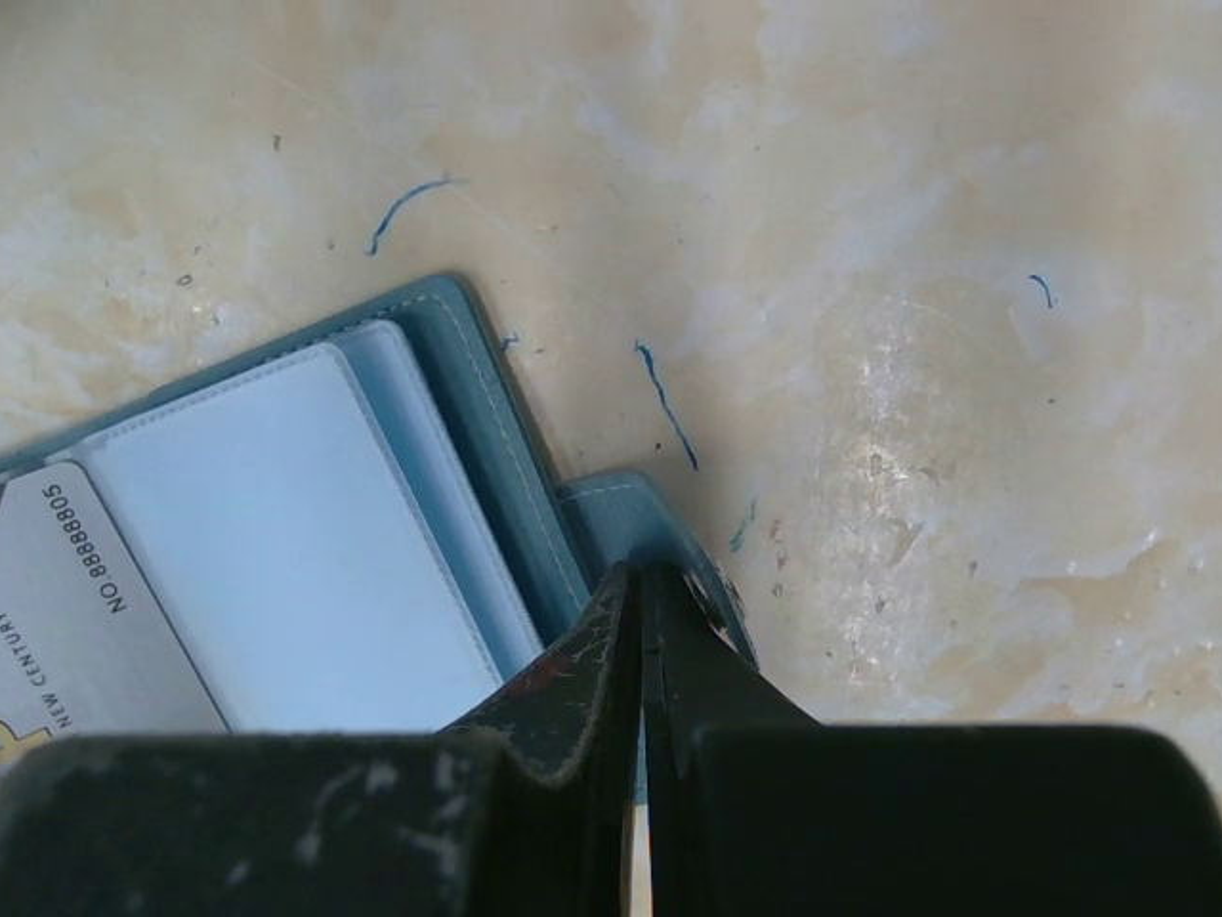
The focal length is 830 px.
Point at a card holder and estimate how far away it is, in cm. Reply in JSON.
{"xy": [249, 478], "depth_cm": 14.4}
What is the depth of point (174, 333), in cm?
14.3
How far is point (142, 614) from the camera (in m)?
0.146
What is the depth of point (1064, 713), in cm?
15.7
